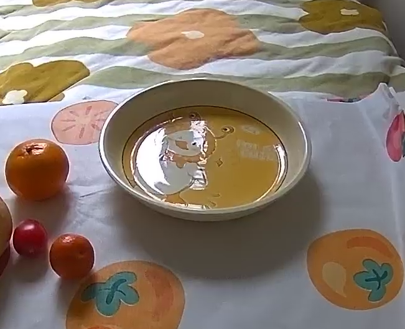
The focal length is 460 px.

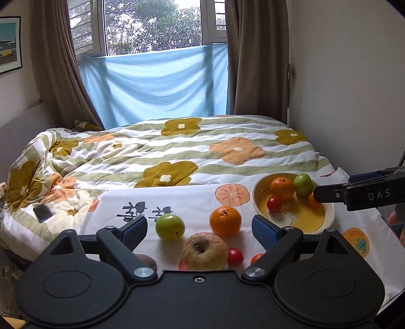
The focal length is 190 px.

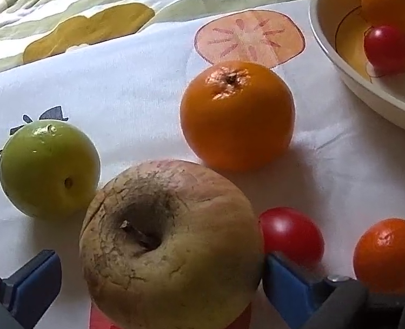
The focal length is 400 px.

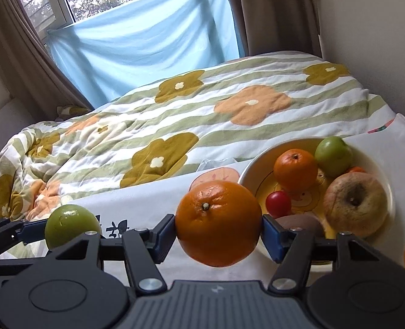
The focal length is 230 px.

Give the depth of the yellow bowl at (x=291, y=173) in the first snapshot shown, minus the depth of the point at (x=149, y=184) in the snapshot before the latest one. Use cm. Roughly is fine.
30 centimetres
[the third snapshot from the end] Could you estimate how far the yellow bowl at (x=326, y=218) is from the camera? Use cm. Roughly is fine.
about 34 centimetres
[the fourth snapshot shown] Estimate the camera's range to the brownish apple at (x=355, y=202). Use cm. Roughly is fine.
about 18 centimetres
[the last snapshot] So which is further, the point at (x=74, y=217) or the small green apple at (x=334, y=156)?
the small green apple at (x=334, y=156)
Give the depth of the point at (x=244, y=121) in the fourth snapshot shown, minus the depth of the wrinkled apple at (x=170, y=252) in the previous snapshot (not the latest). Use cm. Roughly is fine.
64 centimetres
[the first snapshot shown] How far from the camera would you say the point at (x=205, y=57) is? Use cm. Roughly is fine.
about 97 centimetres
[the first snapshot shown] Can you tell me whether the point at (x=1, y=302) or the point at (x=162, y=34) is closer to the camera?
the point at (x=1, y=302)
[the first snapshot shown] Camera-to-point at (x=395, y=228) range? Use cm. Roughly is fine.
about 41 centimetres
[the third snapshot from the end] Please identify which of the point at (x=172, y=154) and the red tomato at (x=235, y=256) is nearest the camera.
the red tomato at (x=235, y=256)
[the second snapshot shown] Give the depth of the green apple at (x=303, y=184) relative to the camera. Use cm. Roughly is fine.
about 39 centimetres
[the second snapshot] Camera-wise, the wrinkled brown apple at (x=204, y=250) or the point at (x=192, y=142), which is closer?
the wrinkled brown apple at (x=204, y=250)
